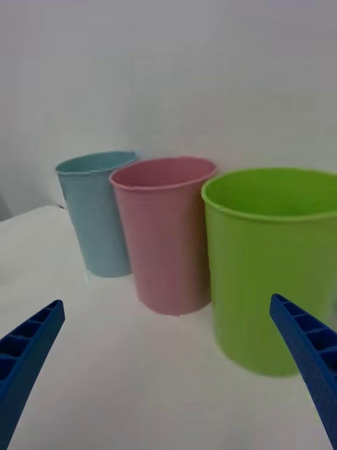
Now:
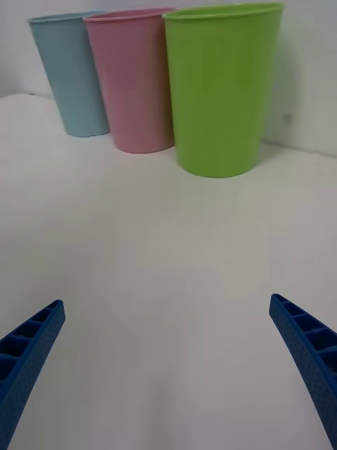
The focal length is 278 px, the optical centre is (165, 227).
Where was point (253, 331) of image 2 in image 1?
out of view
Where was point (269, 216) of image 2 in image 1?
out of view
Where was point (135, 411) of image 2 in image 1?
out of view
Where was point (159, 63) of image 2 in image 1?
[194, 228]
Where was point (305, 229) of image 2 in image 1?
out of view
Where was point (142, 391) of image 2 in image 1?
out of view
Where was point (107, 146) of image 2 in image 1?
[130, 297]
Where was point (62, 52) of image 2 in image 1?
[86, 201]
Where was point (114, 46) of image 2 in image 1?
[142, 213]
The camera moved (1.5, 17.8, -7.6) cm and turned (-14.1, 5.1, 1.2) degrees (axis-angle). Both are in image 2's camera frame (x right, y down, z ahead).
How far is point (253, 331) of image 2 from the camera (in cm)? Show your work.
Match in image 1: out of view, so can't triangulate
Depth by eye ~ 25.8 cm
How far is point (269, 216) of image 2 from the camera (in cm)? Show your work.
Match in image 1: out of view, so can't triangulate
Depth by eye ~ 37.9 cm
